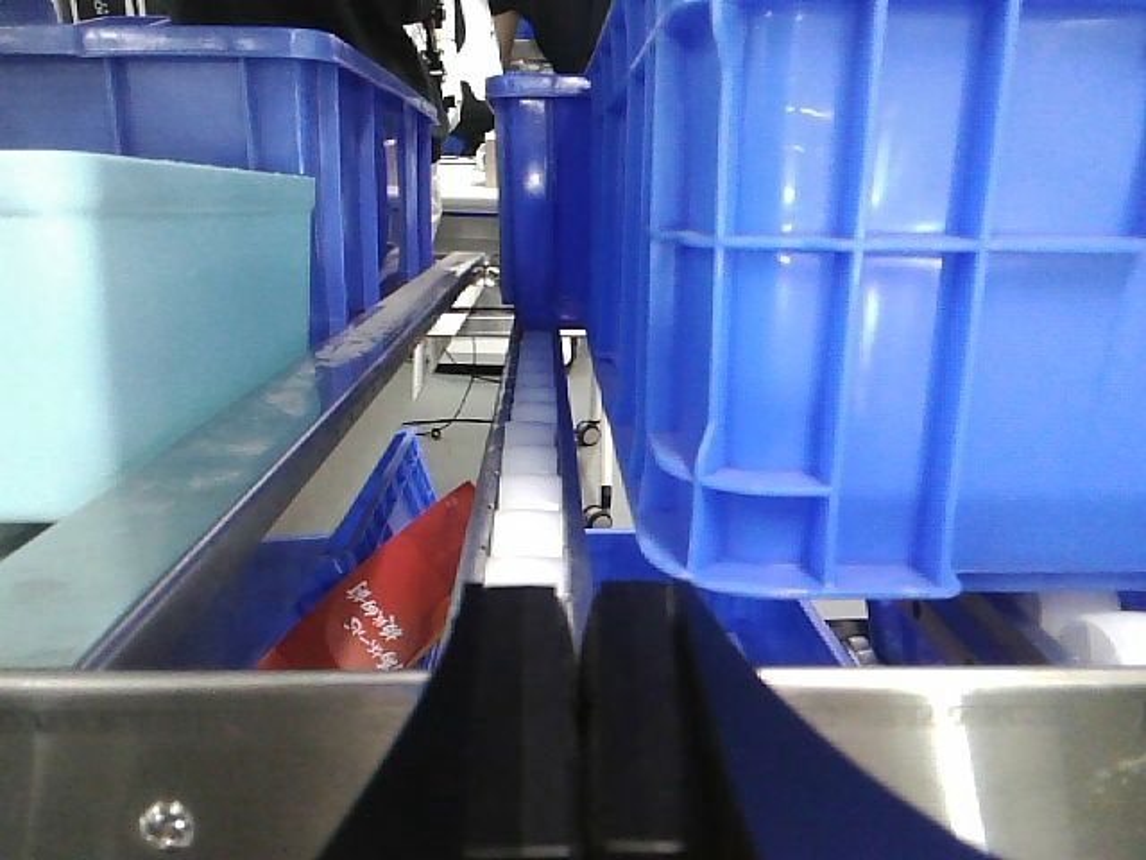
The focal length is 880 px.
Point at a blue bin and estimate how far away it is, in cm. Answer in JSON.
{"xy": [273, 99], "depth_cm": 45.8}
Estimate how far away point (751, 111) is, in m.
0.205
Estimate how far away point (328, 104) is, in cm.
49.1
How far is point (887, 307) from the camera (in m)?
0.216
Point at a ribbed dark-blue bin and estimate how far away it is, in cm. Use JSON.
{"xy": [543, 108], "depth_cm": 59.1}
